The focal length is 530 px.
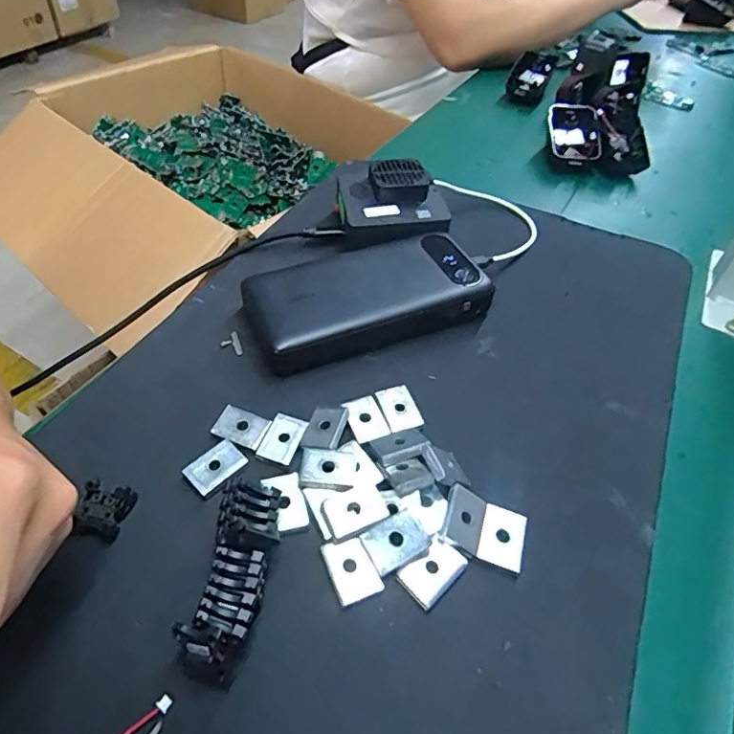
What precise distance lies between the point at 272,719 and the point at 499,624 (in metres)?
0.10

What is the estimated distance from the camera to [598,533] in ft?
0.90

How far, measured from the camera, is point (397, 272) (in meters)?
0.36

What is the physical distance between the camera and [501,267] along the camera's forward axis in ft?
1.29

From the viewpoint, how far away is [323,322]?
12.38 inches

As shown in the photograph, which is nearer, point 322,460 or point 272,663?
point 272,663

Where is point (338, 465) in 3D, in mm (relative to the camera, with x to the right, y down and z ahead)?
(-15, 49, 272)

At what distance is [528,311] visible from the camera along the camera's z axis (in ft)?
1.23

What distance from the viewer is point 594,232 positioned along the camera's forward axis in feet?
1.46

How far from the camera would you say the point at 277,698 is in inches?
8.58

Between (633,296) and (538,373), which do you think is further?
(633,296)

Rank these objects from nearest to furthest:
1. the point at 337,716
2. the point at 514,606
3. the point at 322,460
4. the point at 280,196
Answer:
the point at 337,716
the point at 514,606
the point at 322,460
the point at 280,196

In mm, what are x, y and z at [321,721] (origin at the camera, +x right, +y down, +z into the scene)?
(-18, 134, 215)

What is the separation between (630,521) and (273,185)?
0.76m

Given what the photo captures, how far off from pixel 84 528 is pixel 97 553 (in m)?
0.01

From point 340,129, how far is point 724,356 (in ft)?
2.25

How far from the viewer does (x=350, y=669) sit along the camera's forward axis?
22.6 cm

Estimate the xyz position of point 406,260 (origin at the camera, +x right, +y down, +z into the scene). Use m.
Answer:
(0.027, -0.075, 0.368)

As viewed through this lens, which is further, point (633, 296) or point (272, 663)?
point (633, 296)

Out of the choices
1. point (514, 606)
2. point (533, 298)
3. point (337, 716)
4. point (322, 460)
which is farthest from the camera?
point (533, 298)

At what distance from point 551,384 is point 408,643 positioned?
17.3cm

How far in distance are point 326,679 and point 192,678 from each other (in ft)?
0.17

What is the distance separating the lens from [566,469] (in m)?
0.29
